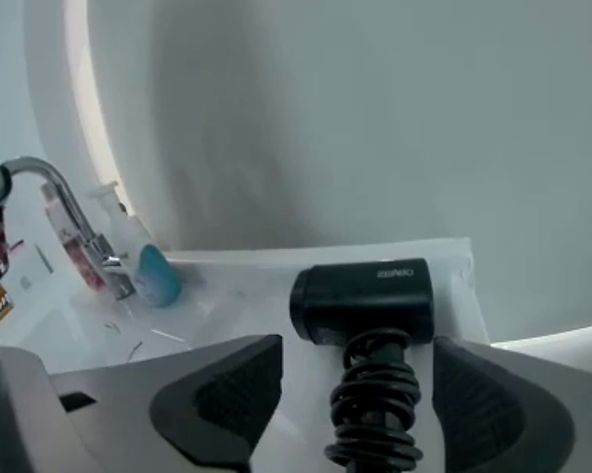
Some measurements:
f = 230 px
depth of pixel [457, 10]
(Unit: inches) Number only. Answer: 6.8
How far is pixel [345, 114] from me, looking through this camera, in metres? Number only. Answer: 0.306
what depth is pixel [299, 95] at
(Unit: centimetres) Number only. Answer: 31.7
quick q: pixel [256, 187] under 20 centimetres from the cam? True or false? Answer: false
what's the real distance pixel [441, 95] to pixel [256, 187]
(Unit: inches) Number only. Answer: 13.5
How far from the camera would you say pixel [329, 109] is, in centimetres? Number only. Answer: 31.1
